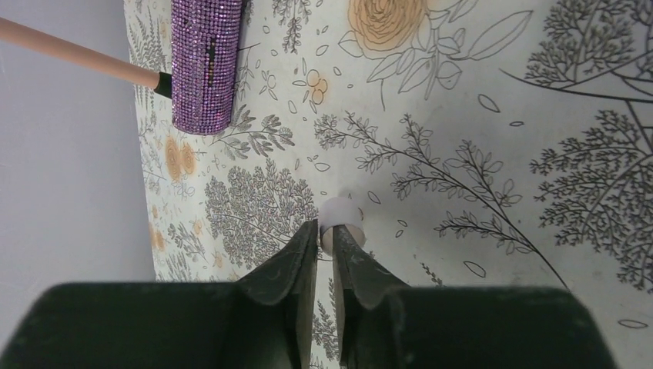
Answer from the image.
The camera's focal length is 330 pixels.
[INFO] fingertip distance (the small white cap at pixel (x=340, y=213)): 1 cm
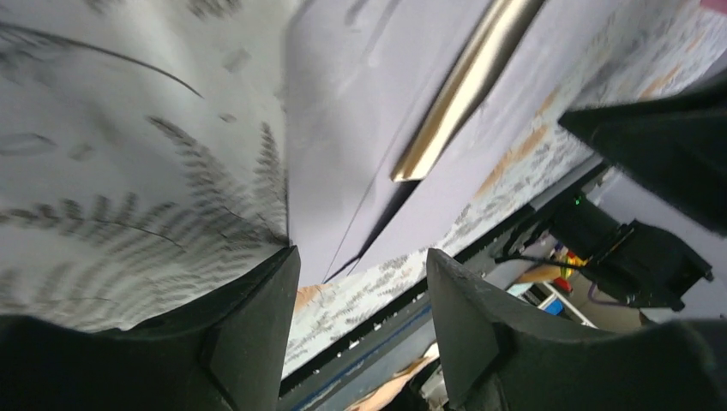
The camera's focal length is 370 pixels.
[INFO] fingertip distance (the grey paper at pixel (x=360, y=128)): 5 cm
